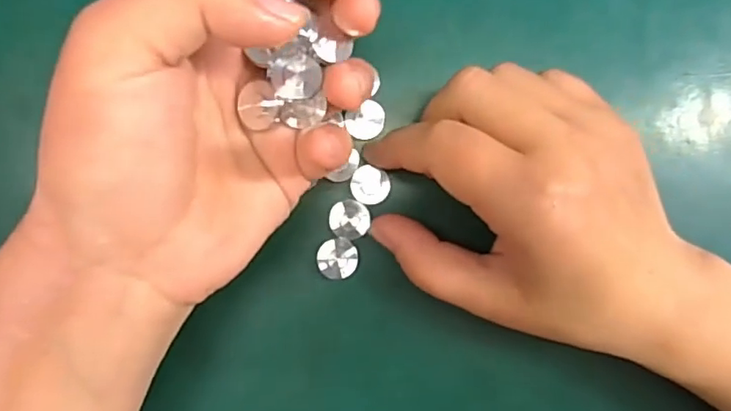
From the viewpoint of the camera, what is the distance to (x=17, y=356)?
0.151m

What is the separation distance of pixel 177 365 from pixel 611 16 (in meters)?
0.222

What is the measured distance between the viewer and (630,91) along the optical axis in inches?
8.97

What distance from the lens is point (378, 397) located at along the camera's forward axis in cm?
22.9

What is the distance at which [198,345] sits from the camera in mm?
223

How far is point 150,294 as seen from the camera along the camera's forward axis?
0.511ft

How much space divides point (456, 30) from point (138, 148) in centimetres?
14.0

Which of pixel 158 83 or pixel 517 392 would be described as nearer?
pixel 158 83

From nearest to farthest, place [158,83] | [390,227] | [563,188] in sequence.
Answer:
[158,83] < [563,188] < [390,227]

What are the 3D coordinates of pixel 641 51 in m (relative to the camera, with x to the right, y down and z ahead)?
(0.117, -0.065, 0.227)

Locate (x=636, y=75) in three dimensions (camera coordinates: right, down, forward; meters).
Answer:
(0.115, -0.055, 0.228)

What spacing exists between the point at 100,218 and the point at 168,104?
31mm

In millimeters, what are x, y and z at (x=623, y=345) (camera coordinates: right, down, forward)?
(86, 46, 187)

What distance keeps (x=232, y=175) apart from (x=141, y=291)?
0.040m

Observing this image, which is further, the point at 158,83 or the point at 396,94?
the point at 396,94

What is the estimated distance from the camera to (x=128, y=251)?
0.147 m

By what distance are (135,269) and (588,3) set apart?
19.8cm

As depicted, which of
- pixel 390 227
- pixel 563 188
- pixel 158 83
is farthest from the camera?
pixel 390 227

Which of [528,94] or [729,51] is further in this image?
[729,51]

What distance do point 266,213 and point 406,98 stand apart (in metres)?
0.081

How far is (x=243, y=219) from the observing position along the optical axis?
168 mm

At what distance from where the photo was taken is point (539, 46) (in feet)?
0.748

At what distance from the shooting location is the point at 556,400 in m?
0.234
